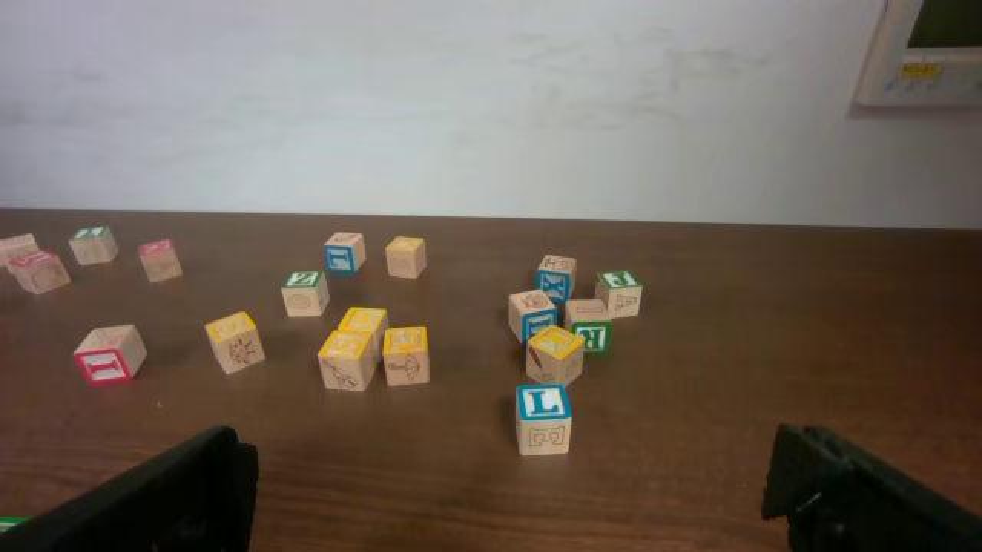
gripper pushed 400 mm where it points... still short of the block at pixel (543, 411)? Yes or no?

no

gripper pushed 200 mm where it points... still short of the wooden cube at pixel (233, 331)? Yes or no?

yes

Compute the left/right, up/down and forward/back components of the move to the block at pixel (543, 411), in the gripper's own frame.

Move the gripper 33 mm right, 127 mm down and 165 mm forward.

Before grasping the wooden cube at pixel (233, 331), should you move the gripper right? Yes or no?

no

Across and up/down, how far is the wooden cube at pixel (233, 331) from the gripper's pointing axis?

Shift 194 mm left and 125 mm down.

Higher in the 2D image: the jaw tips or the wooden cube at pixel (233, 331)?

The wooden cube at pixel (233, 331) is higher in the 2D image.

